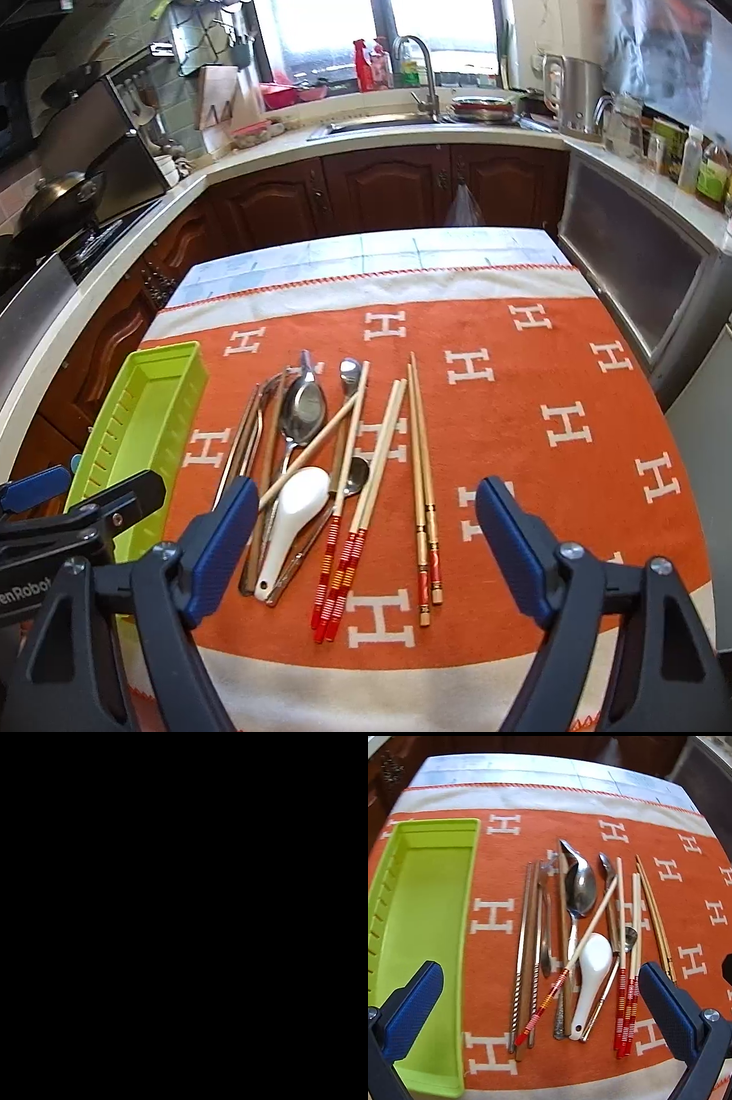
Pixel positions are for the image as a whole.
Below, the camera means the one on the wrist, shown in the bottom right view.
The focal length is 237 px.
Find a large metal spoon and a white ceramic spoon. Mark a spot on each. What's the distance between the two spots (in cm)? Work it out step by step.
Large metal spoon: pixel (579, 890), depth ≈ 27.3 cm
White ceramic spoon: pixel (590, 975), depth ≈ 22.7 cm
Offset across the image ≈ 8.7 cm
Depth offset = 27.3 − 22.7 = 4.6 cm
Distance = √(offset across the image² + depth offset²) = √(8.7² + 4.6²) = 9.8 cm
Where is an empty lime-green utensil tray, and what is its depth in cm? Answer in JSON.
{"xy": [424, 929], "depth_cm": 24.5}
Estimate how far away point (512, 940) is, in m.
0.254
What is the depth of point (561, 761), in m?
0.474
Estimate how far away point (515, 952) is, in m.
0.247
